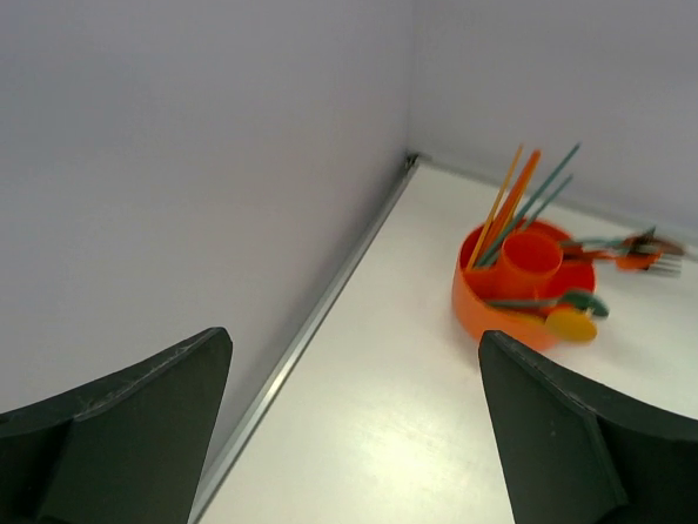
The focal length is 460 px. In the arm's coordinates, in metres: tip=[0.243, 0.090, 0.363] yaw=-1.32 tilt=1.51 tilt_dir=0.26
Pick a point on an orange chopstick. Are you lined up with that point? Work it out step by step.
Orange chopstick: pixel (487, 226)
Where the gripper would land, going straight down: (373, 520)
Gap right in the picture ≈ 0.125 m
Gap up in the picture ≈ 0.278 m
Picture right, in the arm's axes = (cos(yaw), sin(yaw)) = (cos(-1.32), sin(-1.32)) = (0.248, -0.969)
Picture up, in the arm's axes = (-sin(yaw), cos(yaw)) = (0.969, 0.248)
Move = gap right · picture right + gap up · picture up = 0.125 · (0.248, -0.969) + 0.278 · (0.969, 0.248) = (0.300, -0.052) m
Target = tip + move = (0.243, 0.090) + (0.300, -0.052) = (0.543, 0.038) m
Length of the move = √(0.300² + (-0.052)²) = 0.304 m
Lined up (within 0.02 m)? 0.304 ≥ 0.02, so no
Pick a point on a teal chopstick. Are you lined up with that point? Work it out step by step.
Teal chopstick: pixel (487, 257)
Where the gripper would land, going straight down: (373, 520)
Gap right in the picture ≈ 0.127 m
Gap up in the picture ≈ 0.255 m
Picture right, in the arm's axes = (cos(yaw), sin(yaw)) = (cos(-1.32), sin(-1.32)) = (0.248, -0.969)
Picture up, in the arm's axes = (-sin(yaw), cos(yaw)) = (0.969, 0.248)
Move = gap right · picture right + gap up · picture up = 0.127 · (0.248, -0.969) + 0.255 · (0.969, 0.248) = (0.279, -0.060) m
Target = tip + move = (0.243, 0.090) + (0.279, -0.060) = (0.522, 0.030) m
Length of the move = √(0.279² + (-0.060)²) = 0.285 m
Lined up (within 0.02 m)? 0.285 ≥ 0.02, so no
